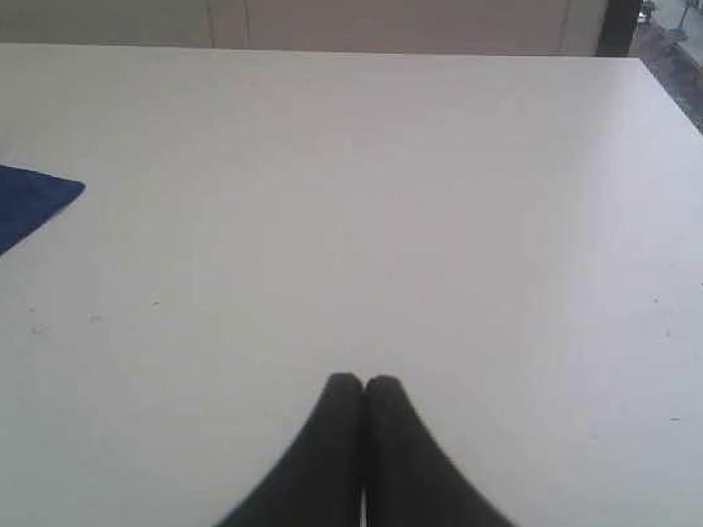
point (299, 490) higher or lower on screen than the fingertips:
lower
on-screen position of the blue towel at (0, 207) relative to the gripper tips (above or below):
above
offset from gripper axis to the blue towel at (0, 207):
24.7 cm to the left, 5.1 cm down
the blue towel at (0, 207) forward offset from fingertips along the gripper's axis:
32.6 cm
